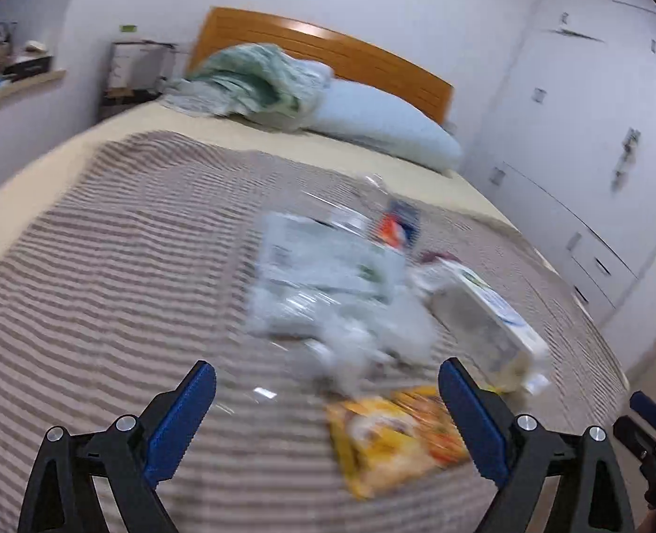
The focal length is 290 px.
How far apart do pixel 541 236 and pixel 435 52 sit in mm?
1448

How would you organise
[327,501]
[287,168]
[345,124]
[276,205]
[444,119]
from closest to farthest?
1. [327,501]
2. [276,205]
3. [287,168]
4. [345,124]
5. [444,119]

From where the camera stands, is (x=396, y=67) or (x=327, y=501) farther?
(x=396, y=67)

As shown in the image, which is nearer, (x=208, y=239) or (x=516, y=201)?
(x=208, y=239)

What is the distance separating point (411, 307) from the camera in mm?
286

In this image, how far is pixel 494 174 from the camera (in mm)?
1839

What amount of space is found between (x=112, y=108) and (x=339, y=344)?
1798 millimetres

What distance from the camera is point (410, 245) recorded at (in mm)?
528

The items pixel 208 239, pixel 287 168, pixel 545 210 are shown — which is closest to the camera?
pixel 208 239

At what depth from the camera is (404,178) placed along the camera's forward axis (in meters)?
1.00

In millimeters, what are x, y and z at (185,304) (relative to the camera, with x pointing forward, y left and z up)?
(236, 128, -32)

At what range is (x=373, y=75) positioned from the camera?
1561mm

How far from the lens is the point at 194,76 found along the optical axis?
826 millimetres

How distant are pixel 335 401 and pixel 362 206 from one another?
0.45 m

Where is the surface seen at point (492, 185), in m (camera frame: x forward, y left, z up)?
(1.856, -1.213, 0.617)

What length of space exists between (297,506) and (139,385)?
13.5cm

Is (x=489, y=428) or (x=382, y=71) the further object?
(x=382, y=71)

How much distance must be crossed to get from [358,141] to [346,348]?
3.819ft

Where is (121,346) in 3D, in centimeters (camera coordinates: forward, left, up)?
(17.8, 16.1, -5.9)

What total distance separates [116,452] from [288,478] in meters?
0.14

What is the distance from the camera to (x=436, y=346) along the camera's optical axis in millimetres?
316

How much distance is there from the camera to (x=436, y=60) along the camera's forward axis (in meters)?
1.59

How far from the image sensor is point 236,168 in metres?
0.53
